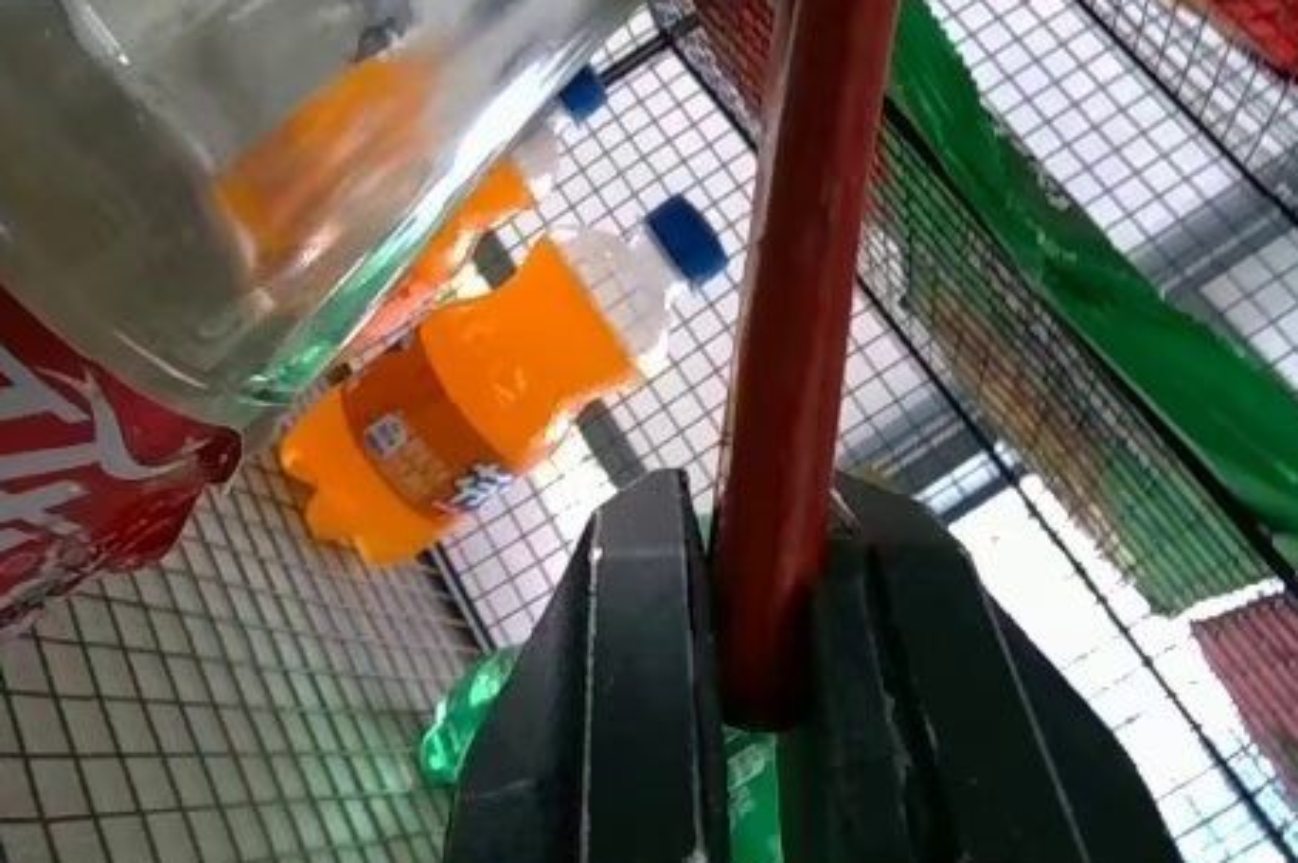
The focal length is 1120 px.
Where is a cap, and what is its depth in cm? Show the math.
Location: (688, 245)
Edges: (663, 202), (712, 276)
Apparent span = sqrt((712 - 663)^2 + (276 - 202)^2) = 89 px
Physical span: about 2.9 cm
Depth = focal length * physical span / apparent span = 1120 * 2.9 / 89 = 36.5 cm
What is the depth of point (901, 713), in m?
0.068
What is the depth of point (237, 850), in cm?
23.5
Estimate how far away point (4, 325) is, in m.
0.072
